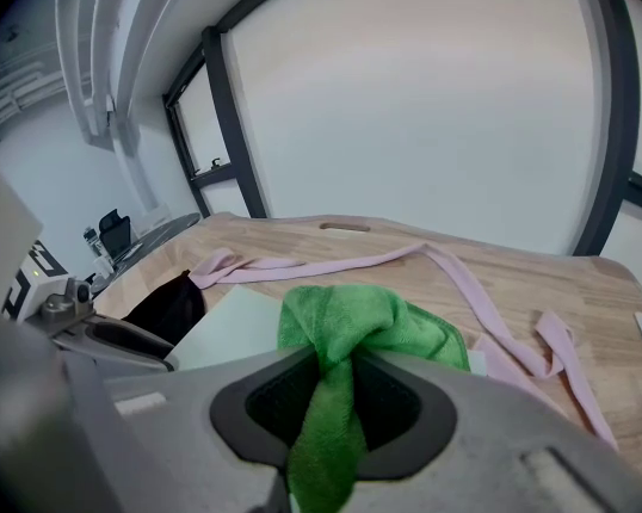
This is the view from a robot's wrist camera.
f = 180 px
farther from lens, the strap near 475,290 or pixel 434,259: pixel 434,259
d(the board near 229,320, the strap near 475,290): 273 millimetres
lens-to-board near 229,320 distance: 160 millimetres
pixel 462,161 → pixel 499,251 length: 418 millimetres
